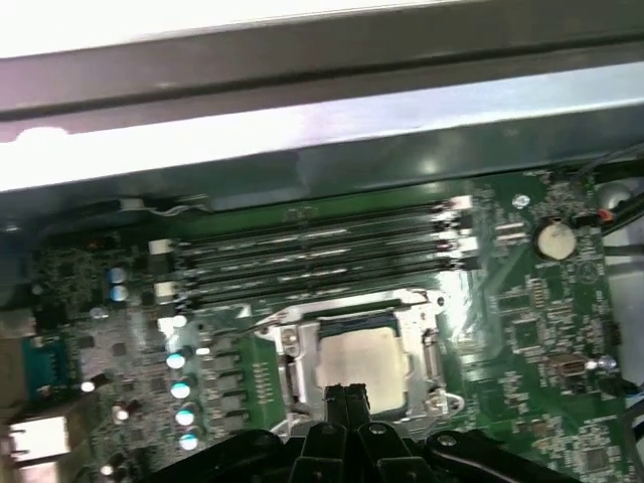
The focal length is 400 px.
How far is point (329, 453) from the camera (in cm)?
9.6
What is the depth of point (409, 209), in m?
0.209
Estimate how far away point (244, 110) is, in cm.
5.9
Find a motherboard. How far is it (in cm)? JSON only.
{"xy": [455, 296], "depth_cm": 21.3}
